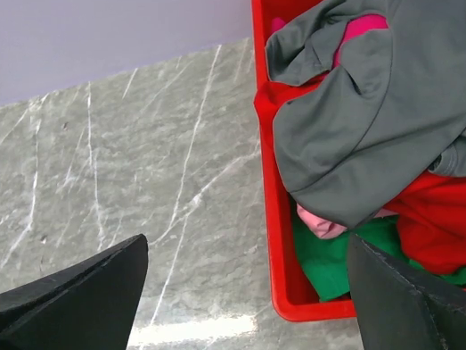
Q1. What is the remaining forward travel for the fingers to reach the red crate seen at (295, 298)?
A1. 5.2 centimeters or so.

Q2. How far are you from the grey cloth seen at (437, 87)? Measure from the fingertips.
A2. I'd put it at 22.9 centimeters.

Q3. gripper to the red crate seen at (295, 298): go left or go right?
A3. I'm going with right.

